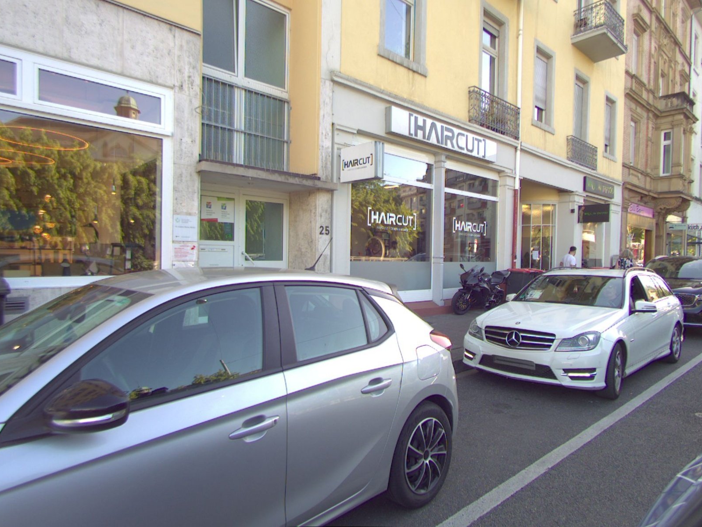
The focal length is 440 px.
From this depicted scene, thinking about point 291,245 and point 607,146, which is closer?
point 291,245

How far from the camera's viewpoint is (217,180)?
720cm

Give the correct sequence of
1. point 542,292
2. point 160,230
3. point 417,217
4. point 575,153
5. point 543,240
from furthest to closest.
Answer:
1. point 543,240
2. point 575,153
3. point 417,217
4. point 542,292
5. point 160,230

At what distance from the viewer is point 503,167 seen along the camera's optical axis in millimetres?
12006

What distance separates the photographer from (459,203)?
1507 centimetres

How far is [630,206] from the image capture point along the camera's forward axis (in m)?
18.9

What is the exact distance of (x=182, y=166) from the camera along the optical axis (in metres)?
6.03

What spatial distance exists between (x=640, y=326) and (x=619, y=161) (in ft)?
49.6

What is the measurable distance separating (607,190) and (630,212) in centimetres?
301

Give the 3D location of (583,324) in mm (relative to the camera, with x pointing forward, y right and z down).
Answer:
(4945, 2592, 653)

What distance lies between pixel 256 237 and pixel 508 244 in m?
7.04

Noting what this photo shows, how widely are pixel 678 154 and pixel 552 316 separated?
21.2 metres

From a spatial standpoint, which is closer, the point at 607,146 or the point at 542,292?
the point at 542,292

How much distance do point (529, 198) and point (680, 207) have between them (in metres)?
12.6

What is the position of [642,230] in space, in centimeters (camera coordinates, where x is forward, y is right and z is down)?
(2195, 1443, -157)

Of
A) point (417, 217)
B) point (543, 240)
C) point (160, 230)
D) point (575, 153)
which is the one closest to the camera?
point (160, 230)

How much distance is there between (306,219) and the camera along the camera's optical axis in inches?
311

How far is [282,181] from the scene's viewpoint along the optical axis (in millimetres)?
7198

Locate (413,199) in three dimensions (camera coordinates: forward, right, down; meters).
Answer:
(10.29, 1.45, -1.46)

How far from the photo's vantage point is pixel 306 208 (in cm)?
791

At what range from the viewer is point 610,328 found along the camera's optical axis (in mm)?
4954

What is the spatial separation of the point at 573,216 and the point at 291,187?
38.1 feet
